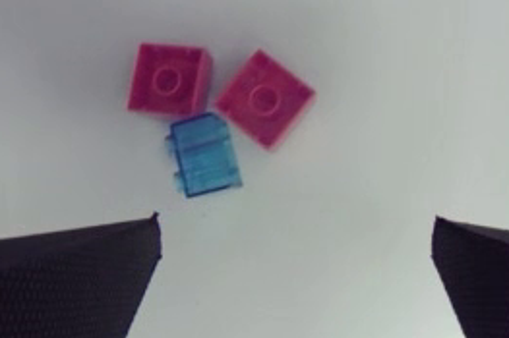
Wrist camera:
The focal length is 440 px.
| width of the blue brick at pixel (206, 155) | 2.5 cm. |
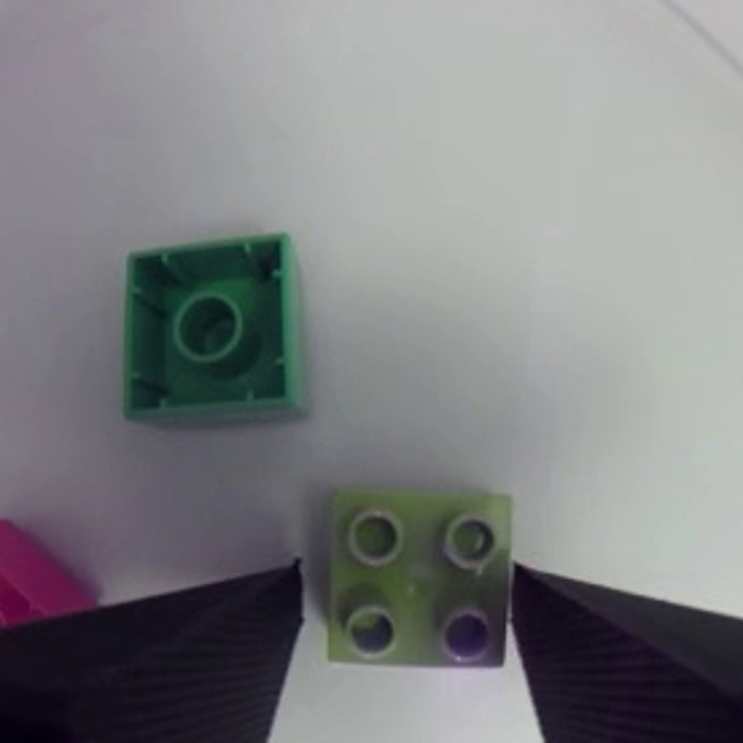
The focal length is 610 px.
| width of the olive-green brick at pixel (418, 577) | 3.1 cm. |
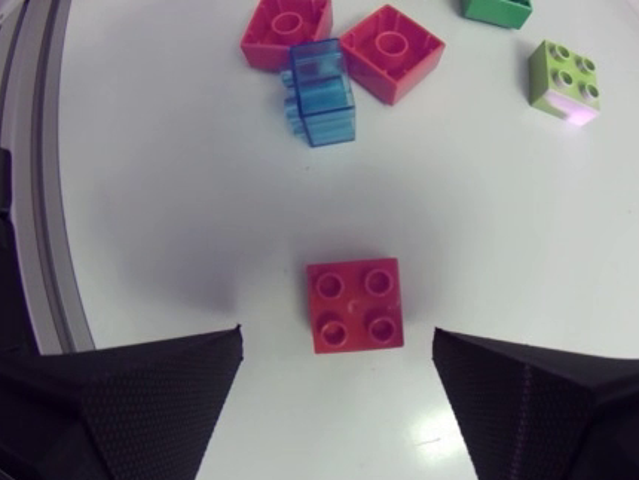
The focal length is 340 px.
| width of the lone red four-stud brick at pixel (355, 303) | 3.2 cm. |
